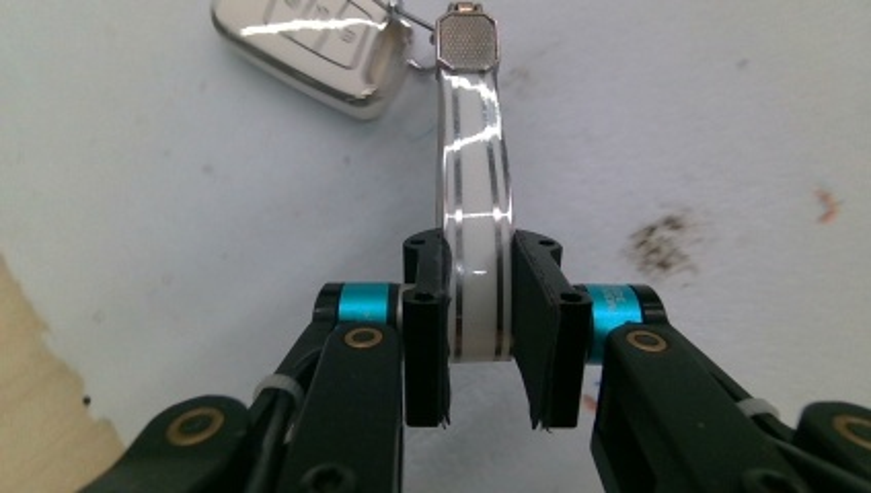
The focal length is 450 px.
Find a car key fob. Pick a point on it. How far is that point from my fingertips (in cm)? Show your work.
Where the fingertips would meet: at (473, 276), depth ~ 11.4 cm
Car key fob: at (327, 44), depth ~ 14.5 cm
Forward = object depth - fingertip depth = 14.5 - 11.4 = 3.1 cm
Right of the fingertips ~ -4.5 cm
Down from the fingertips ~ -7.4 cm
Distance = sqrt(forward**2 + right**2 + down**2) = sqrt(3.1**2 + (-4.5)**2 + (-7.4)**2) = 9.2 cm
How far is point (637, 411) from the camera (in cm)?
6.1
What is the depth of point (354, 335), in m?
0.073
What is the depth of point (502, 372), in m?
0.142
